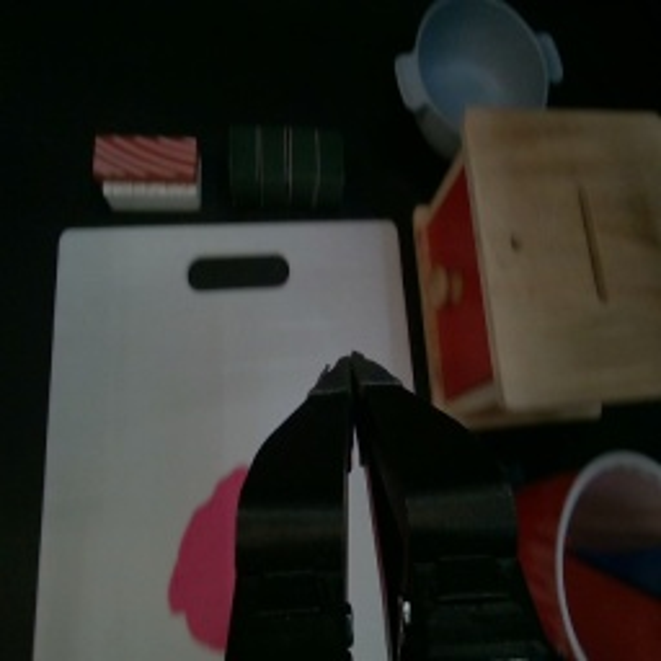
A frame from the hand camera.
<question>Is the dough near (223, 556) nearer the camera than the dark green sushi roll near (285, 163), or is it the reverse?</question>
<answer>It's the dough.</answer>
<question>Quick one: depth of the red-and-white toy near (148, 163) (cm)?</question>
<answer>It's roughly 33.3 cm from the lens.</answer>
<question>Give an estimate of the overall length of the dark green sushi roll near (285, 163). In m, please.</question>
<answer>0.101 m, roughly.</answer>
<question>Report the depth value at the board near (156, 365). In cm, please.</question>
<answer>32.2 cm or so.</answer>
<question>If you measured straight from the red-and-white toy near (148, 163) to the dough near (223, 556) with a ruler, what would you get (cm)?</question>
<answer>It comes to 24.2 cm.</answer>
